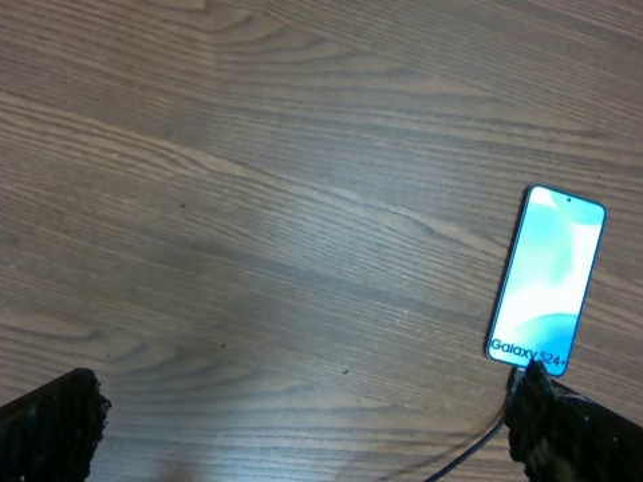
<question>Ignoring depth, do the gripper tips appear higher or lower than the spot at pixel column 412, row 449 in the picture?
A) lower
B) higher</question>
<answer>B) higher</answer>
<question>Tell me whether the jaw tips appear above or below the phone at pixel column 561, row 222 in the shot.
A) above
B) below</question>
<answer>B) below</answer>
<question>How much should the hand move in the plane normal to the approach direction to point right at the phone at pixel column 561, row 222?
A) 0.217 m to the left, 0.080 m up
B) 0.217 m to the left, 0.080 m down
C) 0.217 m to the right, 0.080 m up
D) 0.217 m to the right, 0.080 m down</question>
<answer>D) 0.217 m to the right, 0.080 m down</answer>
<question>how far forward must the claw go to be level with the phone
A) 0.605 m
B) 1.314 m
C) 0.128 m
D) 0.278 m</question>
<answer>D) 0.278 m</answer>
